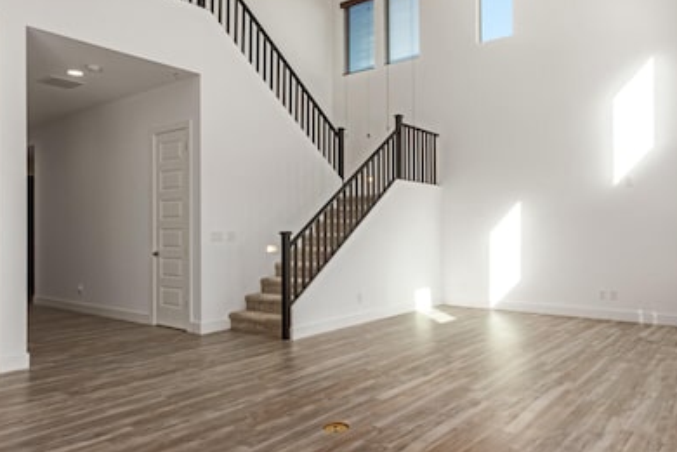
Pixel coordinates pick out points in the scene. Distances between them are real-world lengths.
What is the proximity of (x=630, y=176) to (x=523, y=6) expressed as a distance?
2852 mm

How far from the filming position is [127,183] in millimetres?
7483

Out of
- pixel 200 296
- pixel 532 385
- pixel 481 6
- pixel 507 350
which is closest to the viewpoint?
pixel 532 385

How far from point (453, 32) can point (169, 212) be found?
495cm

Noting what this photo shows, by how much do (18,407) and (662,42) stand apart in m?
7.34

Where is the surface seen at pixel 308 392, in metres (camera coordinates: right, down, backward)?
(-0.21, 1.20, -4.20)

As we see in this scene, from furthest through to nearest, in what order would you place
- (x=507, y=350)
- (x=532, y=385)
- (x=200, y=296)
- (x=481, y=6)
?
(x=481, y=6) → (x=200, y=296) → (x=507, y=350) → (x=532, y=385)

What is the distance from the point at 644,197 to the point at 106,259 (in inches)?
276

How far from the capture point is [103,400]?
412 cm

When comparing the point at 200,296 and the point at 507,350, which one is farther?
the point at 200,296

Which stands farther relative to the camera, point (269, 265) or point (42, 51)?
point (269, 265)

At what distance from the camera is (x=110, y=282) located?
778cm

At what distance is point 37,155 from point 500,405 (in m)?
8.19

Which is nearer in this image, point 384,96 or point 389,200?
point 389,200

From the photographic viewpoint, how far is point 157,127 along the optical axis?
694 cm

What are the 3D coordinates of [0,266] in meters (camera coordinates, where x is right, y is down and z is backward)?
(-2.84, 0.33, -4.91)

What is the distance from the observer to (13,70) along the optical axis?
4.87m

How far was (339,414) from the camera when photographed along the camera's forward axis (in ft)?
12.1

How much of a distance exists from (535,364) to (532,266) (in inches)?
112

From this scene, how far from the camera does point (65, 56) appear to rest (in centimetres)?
568

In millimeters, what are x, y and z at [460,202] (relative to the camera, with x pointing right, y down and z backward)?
(1840, -363, -8200)

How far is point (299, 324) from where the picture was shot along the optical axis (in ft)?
20.3

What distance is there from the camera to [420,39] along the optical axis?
8.68 metres
